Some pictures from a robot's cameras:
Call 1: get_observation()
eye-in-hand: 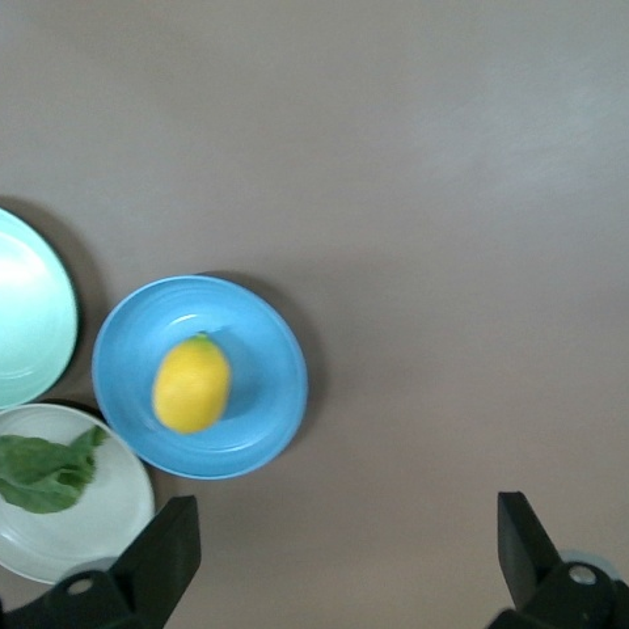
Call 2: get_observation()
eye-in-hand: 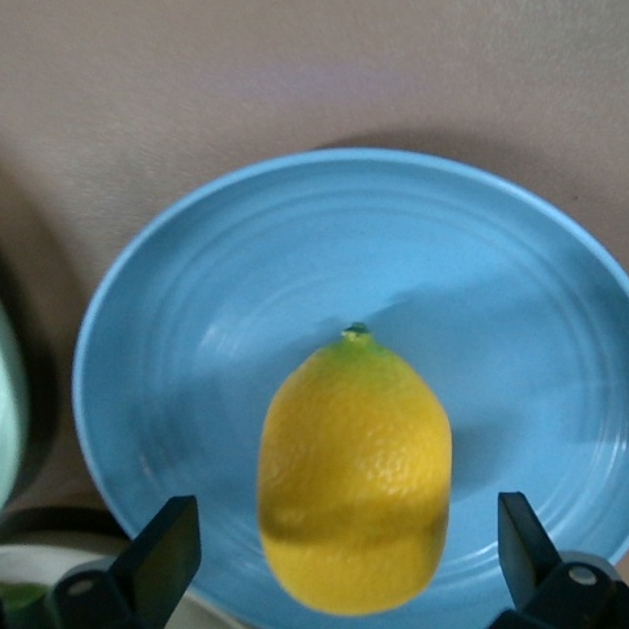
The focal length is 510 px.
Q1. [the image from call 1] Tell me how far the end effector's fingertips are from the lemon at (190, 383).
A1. roughly 30.8 centimetres

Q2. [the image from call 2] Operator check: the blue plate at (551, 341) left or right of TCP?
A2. right

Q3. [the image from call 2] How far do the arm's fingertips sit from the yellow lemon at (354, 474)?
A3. roughly 3.5 centimetres

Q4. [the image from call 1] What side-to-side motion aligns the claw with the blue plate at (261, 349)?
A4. left by 10.0 centimetres

